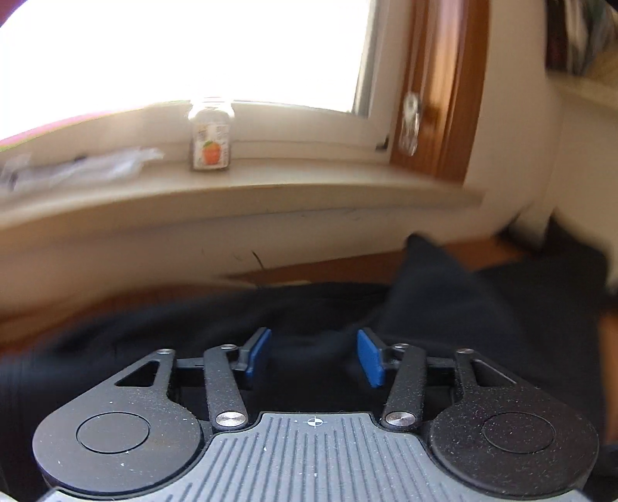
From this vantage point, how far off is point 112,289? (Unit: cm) 23.5 cm
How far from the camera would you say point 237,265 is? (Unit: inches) 12.0 in
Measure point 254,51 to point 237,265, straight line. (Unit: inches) 11.0 in
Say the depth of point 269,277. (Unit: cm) 31.3 cm
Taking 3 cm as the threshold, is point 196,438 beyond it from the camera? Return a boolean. True
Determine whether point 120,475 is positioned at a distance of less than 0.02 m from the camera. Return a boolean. False
